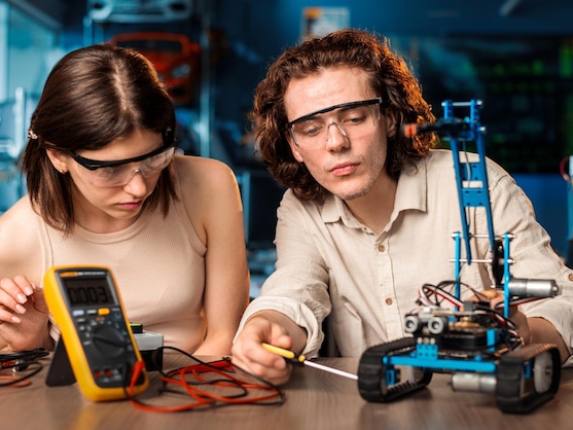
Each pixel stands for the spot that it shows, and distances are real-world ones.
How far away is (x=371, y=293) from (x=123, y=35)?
4648mm

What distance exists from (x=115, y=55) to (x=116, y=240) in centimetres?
42

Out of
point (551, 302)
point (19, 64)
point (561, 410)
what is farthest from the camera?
point (19, 64)

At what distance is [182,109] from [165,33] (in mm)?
563

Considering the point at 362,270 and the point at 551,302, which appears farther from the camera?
the point at 362,270

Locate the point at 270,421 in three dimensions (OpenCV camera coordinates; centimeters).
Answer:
(-2, 27, 108)

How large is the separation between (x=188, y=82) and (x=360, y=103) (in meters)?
4.45

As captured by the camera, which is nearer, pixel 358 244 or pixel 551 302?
pixel 551 302

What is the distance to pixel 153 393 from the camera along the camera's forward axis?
1238mm

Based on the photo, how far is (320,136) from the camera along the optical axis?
1635mm

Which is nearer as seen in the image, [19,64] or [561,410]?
[561,410]

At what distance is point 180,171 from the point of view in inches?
75.1

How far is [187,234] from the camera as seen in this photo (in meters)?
1.88

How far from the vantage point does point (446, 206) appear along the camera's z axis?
1.78 m

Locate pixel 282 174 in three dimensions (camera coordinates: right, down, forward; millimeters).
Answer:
(-9, -93, 1896)

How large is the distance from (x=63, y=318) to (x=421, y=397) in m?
0.53

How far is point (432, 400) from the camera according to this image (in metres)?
1.17

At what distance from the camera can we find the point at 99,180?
1.56 meters

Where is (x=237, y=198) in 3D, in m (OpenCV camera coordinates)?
(-0.12, -0.04, 1.95)

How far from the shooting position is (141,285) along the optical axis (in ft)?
6.02

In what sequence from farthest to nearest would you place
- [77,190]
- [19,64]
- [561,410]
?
[19,64] > [77,190] > [561,410]

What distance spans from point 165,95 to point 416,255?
630 mm

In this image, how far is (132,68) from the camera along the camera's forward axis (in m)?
1.64
